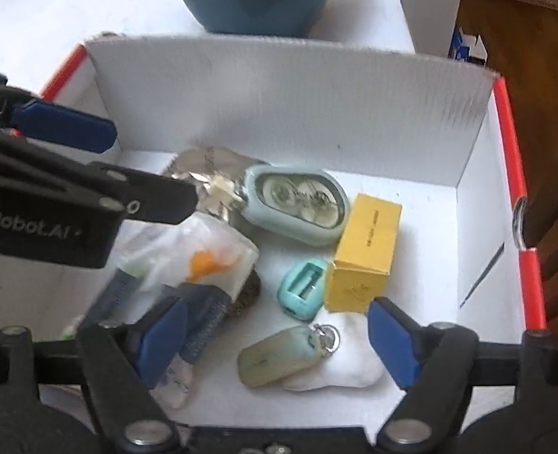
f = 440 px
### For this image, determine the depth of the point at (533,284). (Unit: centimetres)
16.1 centimetres

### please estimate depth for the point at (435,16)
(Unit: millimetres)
1226 millimetres

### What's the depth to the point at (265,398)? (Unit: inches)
9.6 inches

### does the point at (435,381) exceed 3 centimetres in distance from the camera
Yes

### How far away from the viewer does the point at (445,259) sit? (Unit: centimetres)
28.7 centimetres

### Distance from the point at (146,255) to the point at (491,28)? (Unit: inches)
85.3 inches

